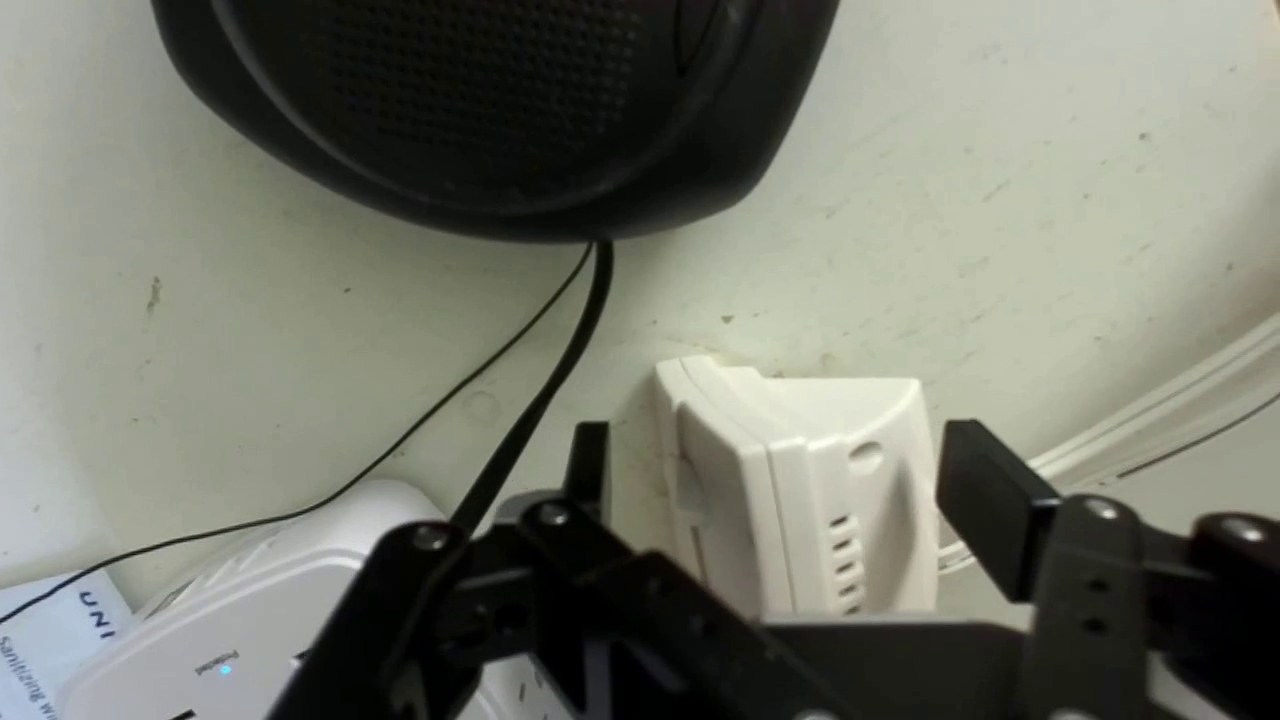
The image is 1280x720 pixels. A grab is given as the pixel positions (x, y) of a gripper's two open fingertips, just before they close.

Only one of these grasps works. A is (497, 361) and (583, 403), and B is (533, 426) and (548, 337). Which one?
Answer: A

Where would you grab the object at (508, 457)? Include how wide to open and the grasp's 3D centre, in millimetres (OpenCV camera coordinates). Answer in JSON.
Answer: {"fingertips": [[472, 392], [565, 445]], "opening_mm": 29, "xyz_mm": [-34, 15, 197]}

